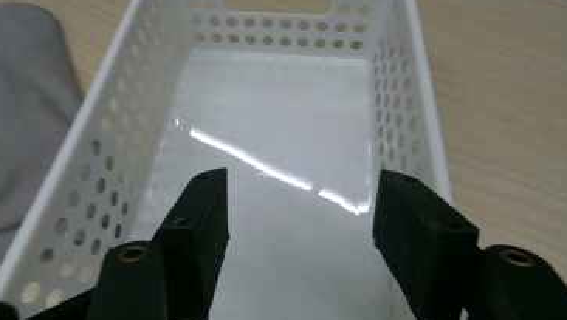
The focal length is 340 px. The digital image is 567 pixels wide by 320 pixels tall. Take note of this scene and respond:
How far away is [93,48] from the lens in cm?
28.9

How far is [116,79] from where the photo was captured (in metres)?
0.183

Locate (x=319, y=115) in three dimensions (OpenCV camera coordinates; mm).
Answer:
(27, -33, 254)

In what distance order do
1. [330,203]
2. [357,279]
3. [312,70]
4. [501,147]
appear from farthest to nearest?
[312,70]
[501,147]
[330,203]
[357,279]

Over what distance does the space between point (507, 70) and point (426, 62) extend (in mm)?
148

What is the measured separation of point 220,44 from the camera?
0.279m

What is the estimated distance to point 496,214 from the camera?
8.50 inches

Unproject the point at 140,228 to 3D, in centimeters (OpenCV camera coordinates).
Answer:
(-9.1, 4.3, 20.8)

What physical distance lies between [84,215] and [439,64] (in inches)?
10.94

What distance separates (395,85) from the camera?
0.211 meters

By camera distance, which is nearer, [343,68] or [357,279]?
[357,279]

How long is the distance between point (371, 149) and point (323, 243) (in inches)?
3.05

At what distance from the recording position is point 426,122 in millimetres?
159

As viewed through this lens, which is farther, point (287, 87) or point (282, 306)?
point (287, 87)

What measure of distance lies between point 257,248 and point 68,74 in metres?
0.207

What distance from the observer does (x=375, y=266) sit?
0.651ft

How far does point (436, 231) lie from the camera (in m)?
0.071

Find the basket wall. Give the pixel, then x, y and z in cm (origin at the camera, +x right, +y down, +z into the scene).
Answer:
[118,138], at (-9.4, -1.2, 18.8)
